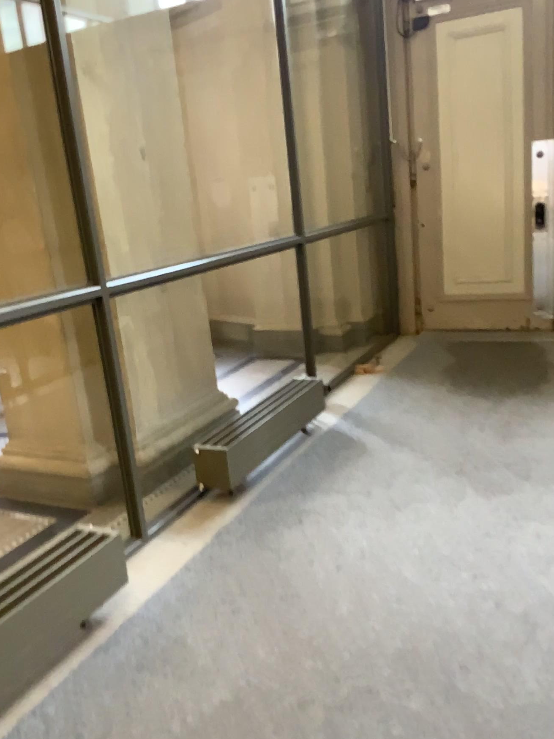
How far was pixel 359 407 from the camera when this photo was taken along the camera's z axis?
450 cm

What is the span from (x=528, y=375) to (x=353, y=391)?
4.16ft

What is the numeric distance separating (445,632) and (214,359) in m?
2.96

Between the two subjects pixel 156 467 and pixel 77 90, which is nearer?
pixel 77 90

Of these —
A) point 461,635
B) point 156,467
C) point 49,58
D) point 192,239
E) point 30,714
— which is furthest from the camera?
point 192,239

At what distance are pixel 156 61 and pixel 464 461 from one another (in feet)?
8.83

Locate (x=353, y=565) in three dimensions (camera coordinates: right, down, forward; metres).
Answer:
(0.30, 0.77, 2.62)

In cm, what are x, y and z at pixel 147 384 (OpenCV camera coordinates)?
(-70, 8, 361)

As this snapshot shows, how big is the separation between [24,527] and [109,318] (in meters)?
1.33

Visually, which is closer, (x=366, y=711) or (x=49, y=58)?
(x=366, y=711)

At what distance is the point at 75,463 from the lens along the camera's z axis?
11.6 feet

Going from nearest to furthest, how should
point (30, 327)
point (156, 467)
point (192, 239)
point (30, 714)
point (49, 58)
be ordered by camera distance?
point (30, 714) < point (49, 58) < point (30, 327) < point (156, 467) < point (192, 239)

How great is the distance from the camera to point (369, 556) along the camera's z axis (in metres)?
2.68

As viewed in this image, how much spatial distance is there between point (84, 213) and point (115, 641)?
1719 millimetres

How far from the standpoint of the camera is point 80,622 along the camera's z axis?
2.35 m

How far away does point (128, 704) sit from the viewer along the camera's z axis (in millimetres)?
2016

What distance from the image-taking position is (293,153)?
428 centimetres

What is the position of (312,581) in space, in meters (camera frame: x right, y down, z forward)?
(0.13, 0.80, 2.55)

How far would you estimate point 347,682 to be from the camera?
2.01 meters

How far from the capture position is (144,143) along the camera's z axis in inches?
139

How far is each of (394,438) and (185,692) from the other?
85.3 inches

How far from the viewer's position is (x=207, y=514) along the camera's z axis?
3.16 metres

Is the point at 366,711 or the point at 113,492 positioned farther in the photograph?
the point at 113,492
